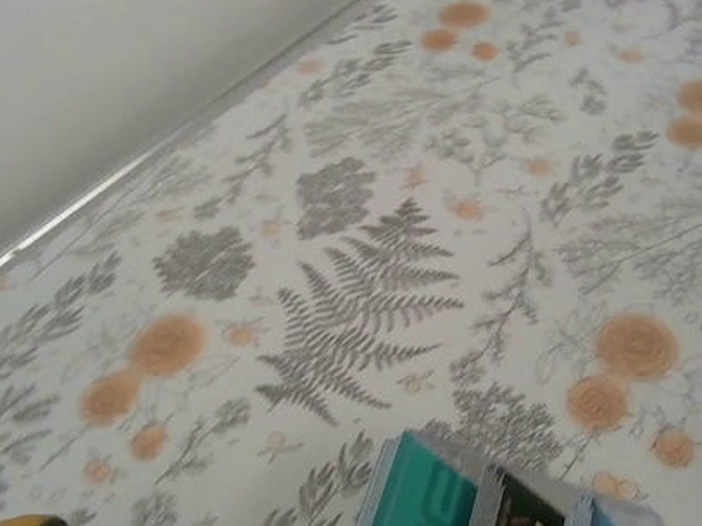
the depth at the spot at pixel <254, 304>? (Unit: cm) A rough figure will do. Close to 39 cm.
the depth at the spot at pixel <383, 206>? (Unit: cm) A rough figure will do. Close to 43 cm.
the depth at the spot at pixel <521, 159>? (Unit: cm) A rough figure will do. Close to 44 cm.
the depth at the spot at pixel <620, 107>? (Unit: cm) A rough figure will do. Close to 46 cm.
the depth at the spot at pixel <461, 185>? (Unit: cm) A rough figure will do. Close to 43 cm.
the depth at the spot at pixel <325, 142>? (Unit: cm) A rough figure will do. Close to 47 cm.
